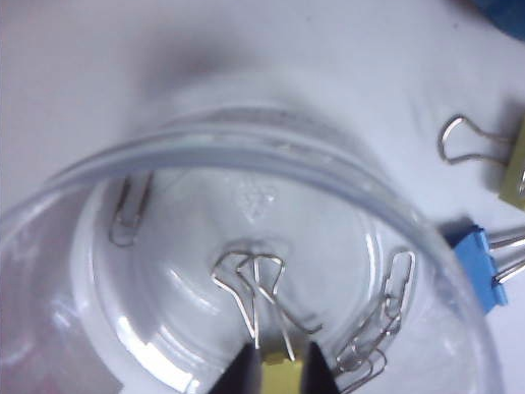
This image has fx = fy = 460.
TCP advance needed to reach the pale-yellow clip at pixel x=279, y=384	2.1 cm
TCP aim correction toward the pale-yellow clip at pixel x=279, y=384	Left: 0.5 cm, down: 3.7 cm
